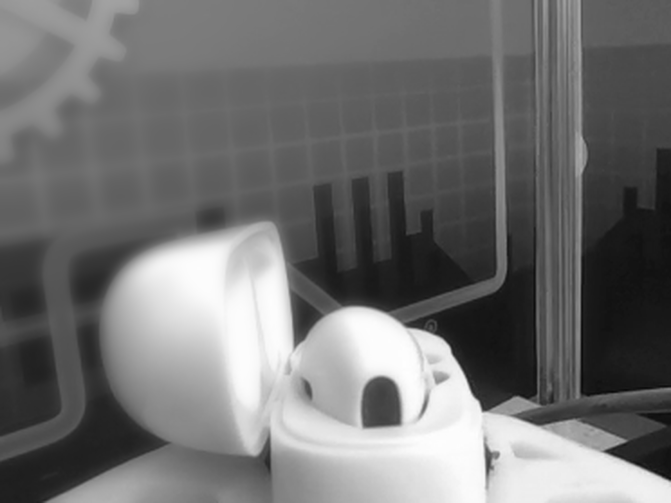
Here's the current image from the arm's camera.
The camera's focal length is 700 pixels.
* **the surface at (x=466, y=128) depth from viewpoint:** 29 inches
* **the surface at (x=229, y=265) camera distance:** 3 inches
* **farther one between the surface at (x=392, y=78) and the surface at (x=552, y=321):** the surface at (x=552, y=321)
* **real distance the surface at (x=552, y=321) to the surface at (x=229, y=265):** 32 inches
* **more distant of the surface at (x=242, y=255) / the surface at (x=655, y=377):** the surface at (x=655, y=377)
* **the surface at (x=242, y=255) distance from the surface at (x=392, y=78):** 24 inches
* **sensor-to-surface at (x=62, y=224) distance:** 20 inches
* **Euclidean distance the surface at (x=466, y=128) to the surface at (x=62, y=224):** 16 inches
